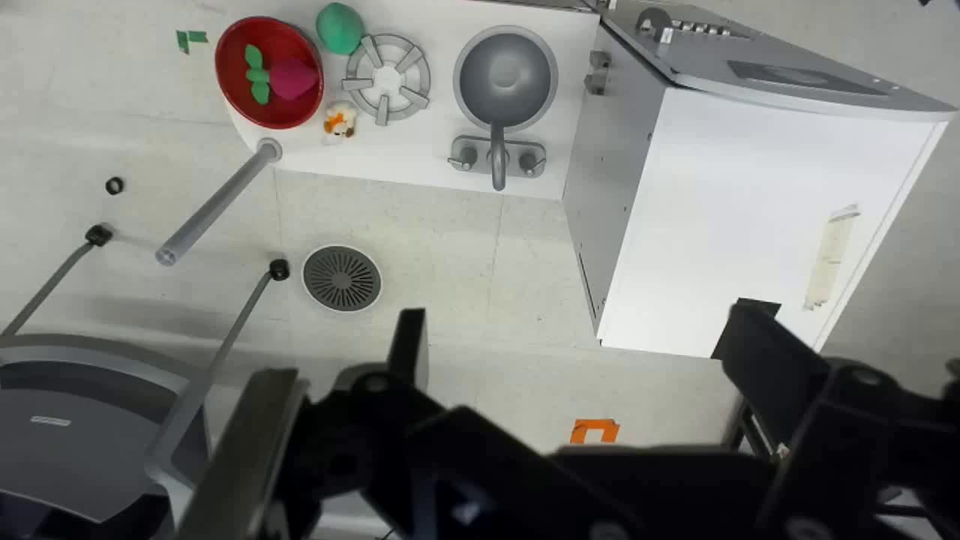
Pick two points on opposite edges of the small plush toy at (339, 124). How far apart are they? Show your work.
True span: about 5.8 cm
Opposite edges: (338, 138), (343, 101)
Span in pixels = sqrt((343 - 338)^2 + (138 - 101)^2) = 37 px
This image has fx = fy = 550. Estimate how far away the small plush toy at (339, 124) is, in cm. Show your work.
Distance from the camera = focal length * true span / span in pixels = 550 * 5.8 / 37 = 86.2 cm
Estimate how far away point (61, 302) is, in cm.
167.6
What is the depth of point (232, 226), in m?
1.524
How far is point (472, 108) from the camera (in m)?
0.871
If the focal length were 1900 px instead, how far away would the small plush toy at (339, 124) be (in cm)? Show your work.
Distance from the camera = focal length * true span / span in pixels = 1900 * 5.8 / 37 = 297.8 cm
